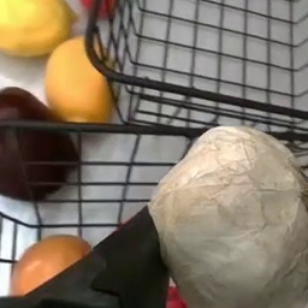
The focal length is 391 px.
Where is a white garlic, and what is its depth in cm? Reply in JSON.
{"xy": [236, 222], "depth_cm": 8.5}
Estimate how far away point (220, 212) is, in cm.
8.6
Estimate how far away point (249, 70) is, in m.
0.384
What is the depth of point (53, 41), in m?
0.299
